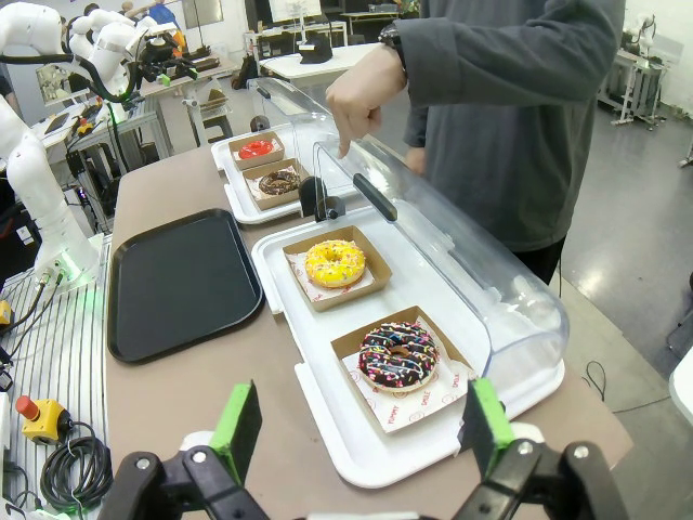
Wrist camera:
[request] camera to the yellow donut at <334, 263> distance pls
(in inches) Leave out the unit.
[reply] 22.6
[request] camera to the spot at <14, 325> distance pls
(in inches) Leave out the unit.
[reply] 29.0
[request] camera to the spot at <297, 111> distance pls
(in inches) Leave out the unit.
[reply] 26.9
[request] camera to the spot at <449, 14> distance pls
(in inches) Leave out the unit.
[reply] 20.3
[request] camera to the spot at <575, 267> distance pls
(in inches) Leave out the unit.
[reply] 68.9
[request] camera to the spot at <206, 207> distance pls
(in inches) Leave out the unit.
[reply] 31.7
